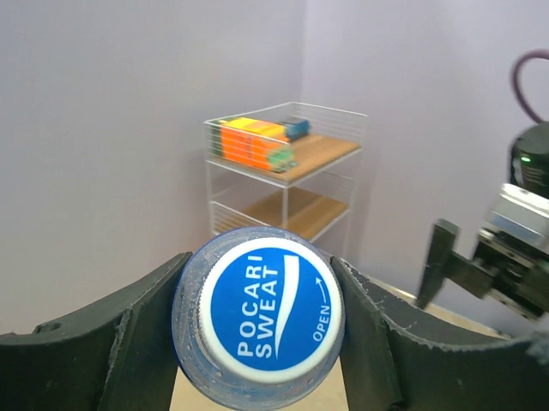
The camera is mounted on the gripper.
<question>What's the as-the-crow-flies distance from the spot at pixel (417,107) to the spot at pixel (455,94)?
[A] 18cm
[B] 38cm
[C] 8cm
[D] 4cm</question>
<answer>C</answer>
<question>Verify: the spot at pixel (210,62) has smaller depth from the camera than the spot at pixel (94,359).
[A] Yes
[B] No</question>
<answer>B</answer>
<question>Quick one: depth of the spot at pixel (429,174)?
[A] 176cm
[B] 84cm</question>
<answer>B</answer>
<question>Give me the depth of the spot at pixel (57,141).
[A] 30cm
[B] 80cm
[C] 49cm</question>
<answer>C</answer>
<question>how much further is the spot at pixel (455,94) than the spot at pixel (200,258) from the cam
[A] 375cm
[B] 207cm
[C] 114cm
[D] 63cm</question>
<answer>D</answer>
